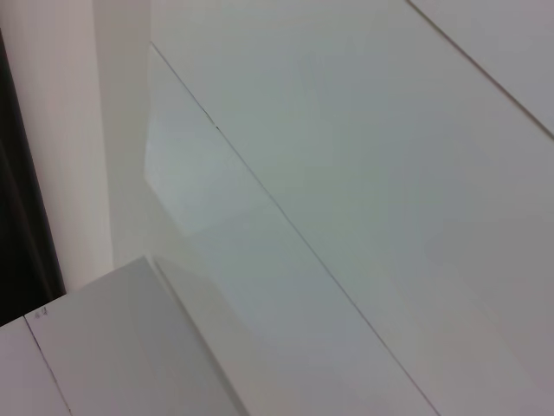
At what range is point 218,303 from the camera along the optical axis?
97.4 centimetres

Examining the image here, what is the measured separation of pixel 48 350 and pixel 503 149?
1.06m

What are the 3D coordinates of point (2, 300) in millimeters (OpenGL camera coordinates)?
(-1231, -396, -2322)

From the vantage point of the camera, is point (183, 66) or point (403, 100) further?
point (183, 66)

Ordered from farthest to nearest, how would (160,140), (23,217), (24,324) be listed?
(23,217) → (24,324) → (160,140)

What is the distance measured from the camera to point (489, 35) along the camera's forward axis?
15.45 inches

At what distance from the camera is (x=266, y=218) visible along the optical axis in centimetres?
71.7

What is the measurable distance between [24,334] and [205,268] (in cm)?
49.8

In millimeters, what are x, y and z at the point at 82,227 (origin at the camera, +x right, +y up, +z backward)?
(-600, -52, -1584)

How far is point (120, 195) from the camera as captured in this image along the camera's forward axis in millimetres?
1194

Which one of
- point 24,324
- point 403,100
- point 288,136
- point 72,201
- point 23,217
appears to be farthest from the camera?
point 23,217

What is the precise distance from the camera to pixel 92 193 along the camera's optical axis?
4.499ft

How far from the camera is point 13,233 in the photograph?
2.13 m

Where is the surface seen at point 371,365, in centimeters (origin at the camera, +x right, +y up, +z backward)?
(11.0, -19.2, -65.2)

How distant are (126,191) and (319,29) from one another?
29.54 inches

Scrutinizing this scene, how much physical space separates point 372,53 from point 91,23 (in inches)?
26.65

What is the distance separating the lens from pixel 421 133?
1.528 feet

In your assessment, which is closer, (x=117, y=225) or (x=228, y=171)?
(x=228, y=171)

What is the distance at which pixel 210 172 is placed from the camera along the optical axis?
79.8 cm

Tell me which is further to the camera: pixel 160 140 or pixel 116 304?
pixel 116 304

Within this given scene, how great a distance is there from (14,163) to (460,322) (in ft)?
5.90

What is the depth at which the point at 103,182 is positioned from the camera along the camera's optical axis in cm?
126.0

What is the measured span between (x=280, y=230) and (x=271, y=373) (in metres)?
0.33
